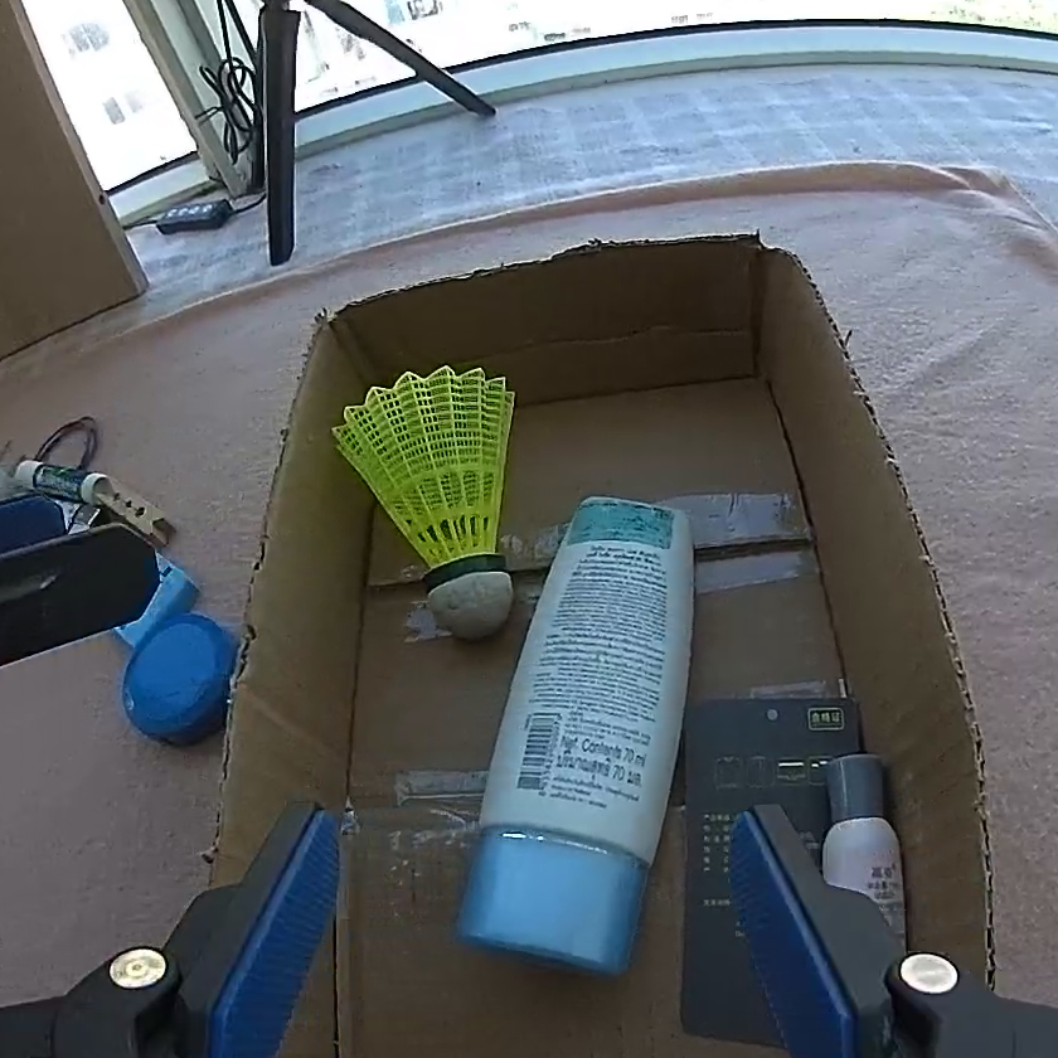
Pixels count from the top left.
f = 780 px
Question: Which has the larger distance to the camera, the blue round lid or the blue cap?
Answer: The blue round lid sits farther back.

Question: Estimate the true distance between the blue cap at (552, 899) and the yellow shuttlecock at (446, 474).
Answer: They're about 0.132 m apart.

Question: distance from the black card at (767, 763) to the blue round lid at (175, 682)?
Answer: I get 0.203 m.

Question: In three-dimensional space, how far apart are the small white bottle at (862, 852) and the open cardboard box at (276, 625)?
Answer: 0.169 m

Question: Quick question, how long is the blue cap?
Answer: Estimated 0.042 m.

